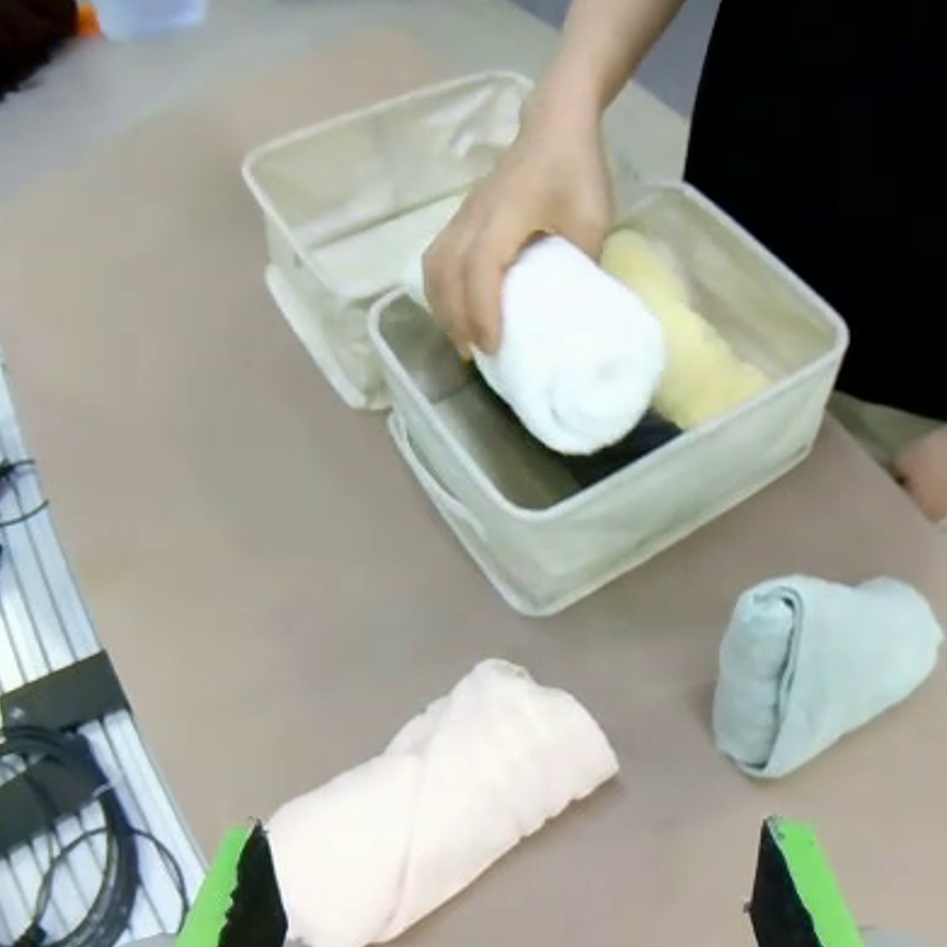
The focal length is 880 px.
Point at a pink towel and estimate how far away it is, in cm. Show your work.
Position in the image: (371, 848)
Edge pixels: (387, 752), (477, 875)
Apparent size = √((477 − 387)² + (875 − 752)²) = 152 px
Actual size ≈ 9.2 cm
Distance from the camera = focal length × actual size / apparent size = 880 × 9.2 / 152 = 53.3 cm
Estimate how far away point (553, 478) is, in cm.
66.8
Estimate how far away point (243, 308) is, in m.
0.77
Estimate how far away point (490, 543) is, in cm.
58.9
